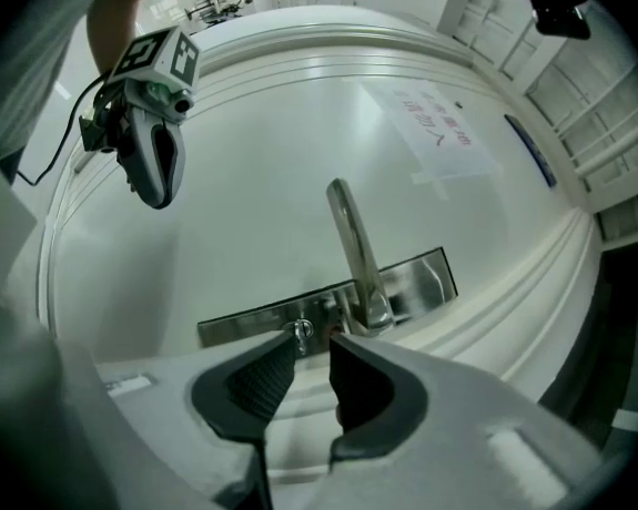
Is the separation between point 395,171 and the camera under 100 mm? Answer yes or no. No.
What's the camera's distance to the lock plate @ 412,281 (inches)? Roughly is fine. 7 in.
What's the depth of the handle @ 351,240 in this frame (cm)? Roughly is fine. 13 cm.
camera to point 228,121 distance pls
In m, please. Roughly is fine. 0.24 m.
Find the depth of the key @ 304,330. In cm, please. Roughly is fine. 17 cm.
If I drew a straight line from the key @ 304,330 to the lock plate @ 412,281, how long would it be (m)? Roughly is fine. 0.13 m.
